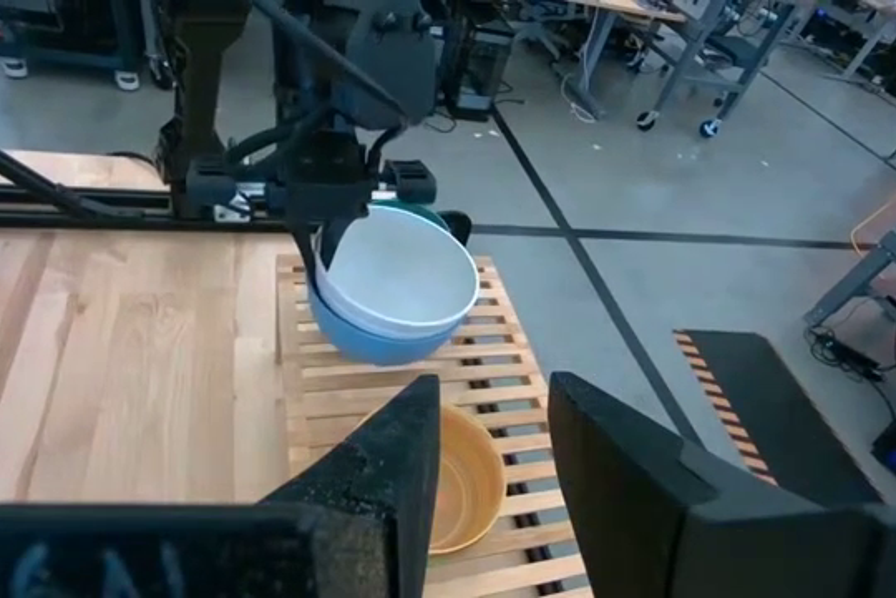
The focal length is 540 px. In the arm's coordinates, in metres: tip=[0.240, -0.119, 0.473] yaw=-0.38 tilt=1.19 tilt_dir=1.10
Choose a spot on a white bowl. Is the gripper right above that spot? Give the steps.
White bowl: pixel (399, 281)
Where the gripper would land: below the picture
Gap right in the picture ≈ 0.008 m
Gap up in the picture ≈ 0.326 m
Picture right, in the arm's axes = (cos(yaw), sin(yaw)) = (cos(-0.38), sin(-0.38)) = (0.929, -0.371)
Picture up, in the arm's axes = (-sin(yaw), cos(yaw)) = (0.371, 0.929)
Move = gap right × picture right + gap up × picture up = 0.008 × (0.929, -0.371) + 0.326 × (0.371, 0.929) = (0.128, 0.300) m
Target = tip + move = (0.240, -0.119) + (0.128, 0.300) = (0.368, 0.181) m
Distance to move = √(0.128² + 0.300²) = 0.326 m
Lined up (within 0.02 m)? 0.326 ≥ 0.02, so no
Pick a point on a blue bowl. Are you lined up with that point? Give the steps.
Blue bowl: pixel (365, 348)
Where the gripper would land: below the picture
Gap right in the picture ≈ -0.015 m
Gap up in the picture ≈ 0.227 m
Picture right, in the arm's axes = (cos(yaw), sin(yaw)) = (cos(-0.38), sin(-0.38)) = (0.929, -0.371)
Picture up, in the arm's axes = (-sin(yaw), cos(yaw)) = (0.371, 0.929)
Move = gap right × picture right + gap up × picture up = -0.015 × (0.929, -0.371) + 0.227 × (0.371, 0.929) = (0.070, 0.216) m
Target = tip + move = (0.240, -0.119) + (0.070, 0.216) = (0.310, 0.097) m
Distance to move = √(0.070² + 0.216²) = 0.227 m
Lined up (within 0.02 m)? 0.227 ≥ 0.02, so no
